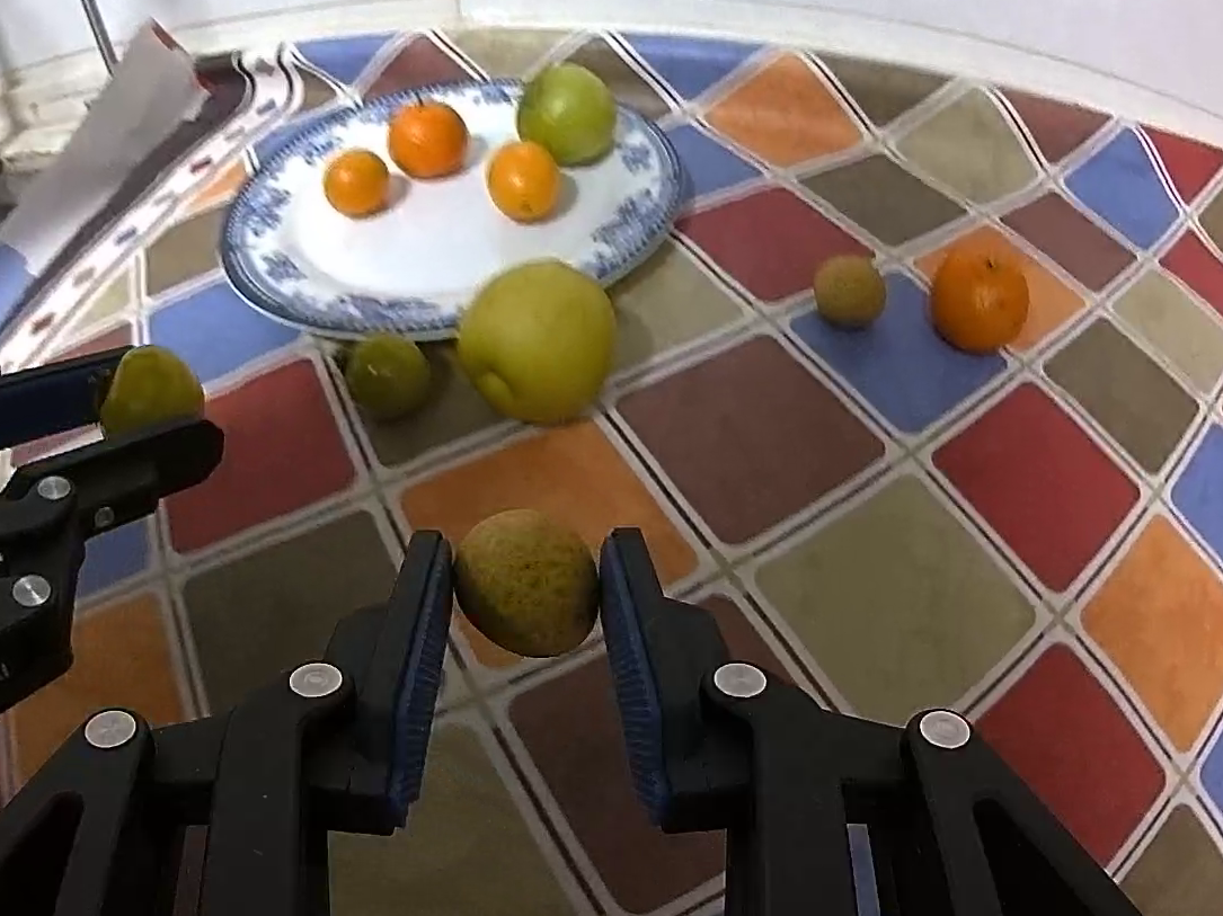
<question>Which way should a virtual pan shift the view, right or left, so that the blue-rimmed plate seen at column 405, row 270 drifts toward the centre?
A) left
B) right</question>
<answer>A</answer>
<question>Would the orange seen at column 524, row 174 need a longer hook than the speckled yellow fruit seen at column 524, row 575 to pull it in to the camera?
A) yes
B) no</question>
<answer>A</answer>
<question>If y increases upward from the bottom of the image, is the y of the speckled yellow fruit seen at column 524, row 575 minus the y of the orange seen at column 524, row 174 positive or negative?
A) positive
B) negative</question>
<answer>B</answer>
